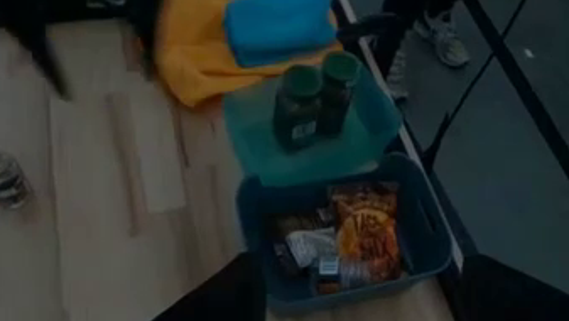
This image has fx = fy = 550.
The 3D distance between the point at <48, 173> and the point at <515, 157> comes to 156.5 centimeters.
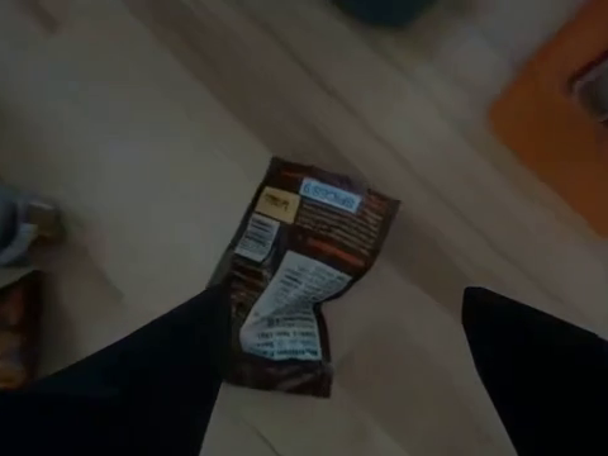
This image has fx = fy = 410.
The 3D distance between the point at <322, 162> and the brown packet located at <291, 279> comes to 6.9 centimeters.
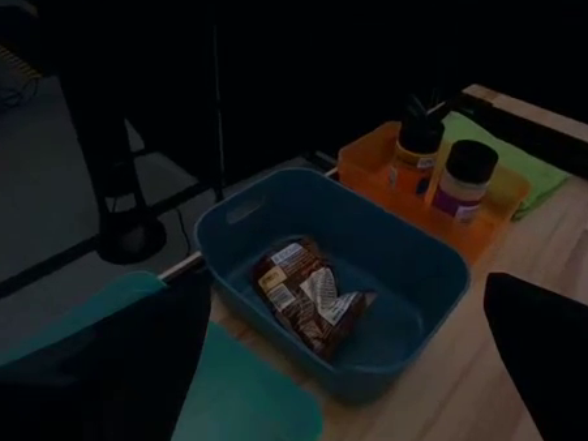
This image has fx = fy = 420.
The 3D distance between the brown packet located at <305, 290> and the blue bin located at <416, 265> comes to 10.1 centimeters.
